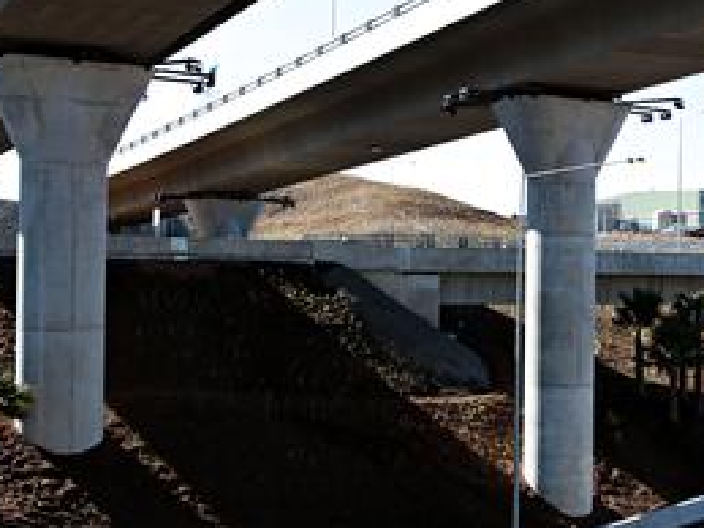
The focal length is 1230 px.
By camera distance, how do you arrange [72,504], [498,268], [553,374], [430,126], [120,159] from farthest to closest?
[120,159], [498,268], [430,126], [553,374], [72,504]

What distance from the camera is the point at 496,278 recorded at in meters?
55.6

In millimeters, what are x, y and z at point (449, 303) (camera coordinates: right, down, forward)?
(4522, 1813, 56471)

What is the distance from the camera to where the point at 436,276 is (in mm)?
54221

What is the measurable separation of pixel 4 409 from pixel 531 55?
1628cm

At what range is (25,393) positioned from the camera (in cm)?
3119

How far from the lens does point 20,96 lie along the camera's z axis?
33617 millimetres

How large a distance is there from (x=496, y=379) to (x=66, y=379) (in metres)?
21.9

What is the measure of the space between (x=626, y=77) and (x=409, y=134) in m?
14.2

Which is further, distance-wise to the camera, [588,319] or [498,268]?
[498,268]

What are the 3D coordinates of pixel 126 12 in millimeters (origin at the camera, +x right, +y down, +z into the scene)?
(-5072, -5746, 28678)

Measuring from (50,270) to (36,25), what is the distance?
6629 millimetres

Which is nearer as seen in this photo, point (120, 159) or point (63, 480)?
point (63, 480)

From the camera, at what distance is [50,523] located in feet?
100

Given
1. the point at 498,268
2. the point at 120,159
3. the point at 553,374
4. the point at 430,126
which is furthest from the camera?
the point at 120,159

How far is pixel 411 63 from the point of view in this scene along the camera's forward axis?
39.3 m

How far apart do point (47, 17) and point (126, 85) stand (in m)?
4.72

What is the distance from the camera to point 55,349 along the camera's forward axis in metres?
33.6

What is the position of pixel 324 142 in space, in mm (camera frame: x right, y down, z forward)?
(-1061, -4961, 50712)

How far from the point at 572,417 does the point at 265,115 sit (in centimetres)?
2123

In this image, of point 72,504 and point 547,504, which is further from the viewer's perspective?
point 547,504

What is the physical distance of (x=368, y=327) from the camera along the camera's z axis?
48.8 meters

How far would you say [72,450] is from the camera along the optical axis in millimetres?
33745
